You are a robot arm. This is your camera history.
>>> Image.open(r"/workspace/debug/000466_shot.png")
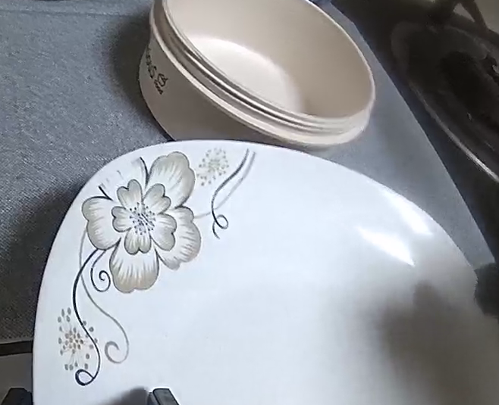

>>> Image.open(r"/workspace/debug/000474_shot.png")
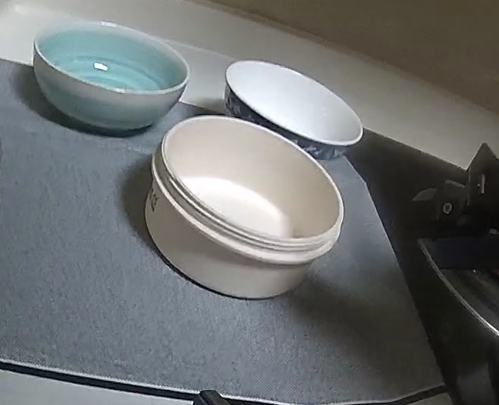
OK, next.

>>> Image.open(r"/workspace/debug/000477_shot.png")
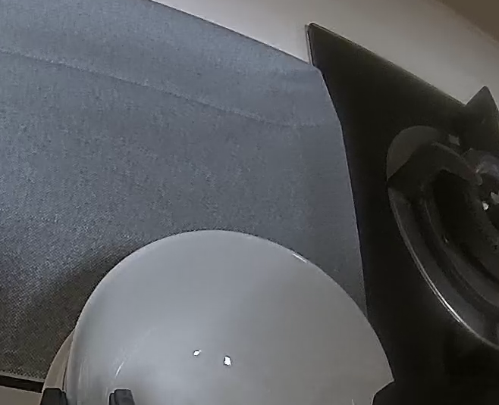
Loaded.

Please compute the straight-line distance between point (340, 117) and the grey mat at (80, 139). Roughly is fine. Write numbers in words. Twenty-two centimetres.
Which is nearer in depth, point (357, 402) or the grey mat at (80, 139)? Point (357, 402).
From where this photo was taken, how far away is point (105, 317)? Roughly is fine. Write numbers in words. Sixteen centimetres.
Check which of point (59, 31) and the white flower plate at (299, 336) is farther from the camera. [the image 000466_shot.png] Point (59, 31).
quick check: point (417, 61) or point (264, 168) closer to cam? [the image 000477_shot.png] Point (264, 168).
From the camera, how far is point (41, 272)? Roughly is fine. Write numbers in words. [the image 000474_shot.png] Twenty-nine centimetres.
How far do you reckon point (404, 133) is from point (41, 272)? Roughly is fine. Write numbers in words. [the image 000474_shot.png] Forty-nine centimetres.
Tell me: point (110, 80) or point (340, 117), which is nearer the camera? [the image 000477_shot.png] Point (110, 80).
